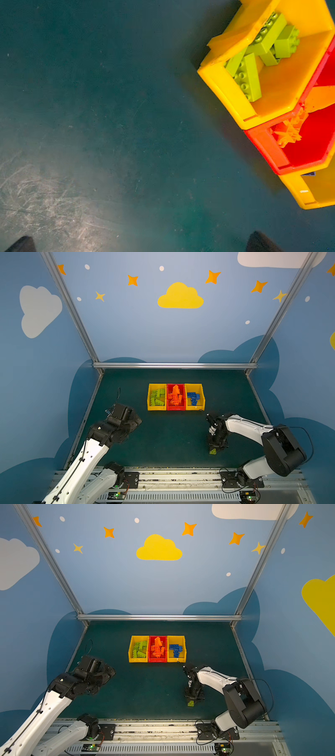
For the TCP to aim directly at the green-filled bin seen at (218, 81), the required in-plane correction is 10.6 cm to the right and 0.8 cm up.
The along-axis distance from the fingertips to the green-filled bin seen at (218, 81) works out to 19.8 cm.
